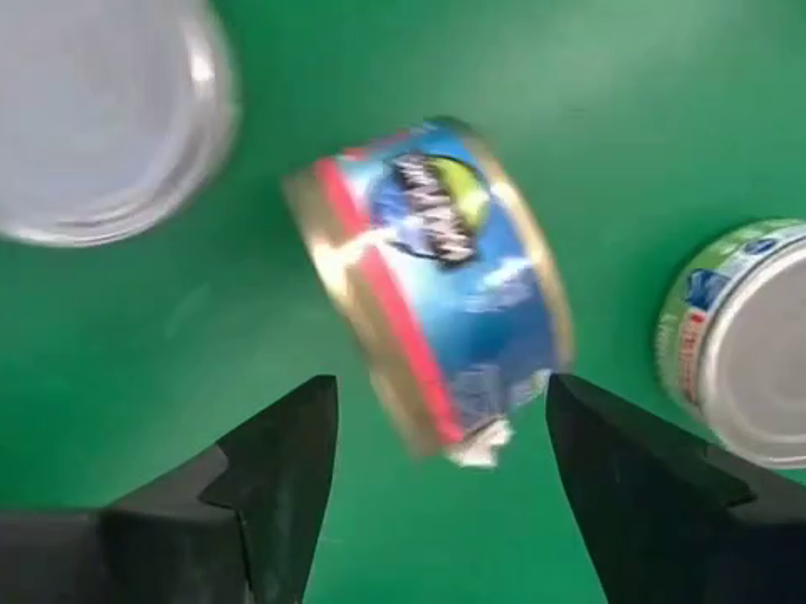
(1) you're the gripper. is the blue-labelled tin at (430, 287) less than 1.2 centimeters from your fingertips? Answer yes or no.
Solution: No.
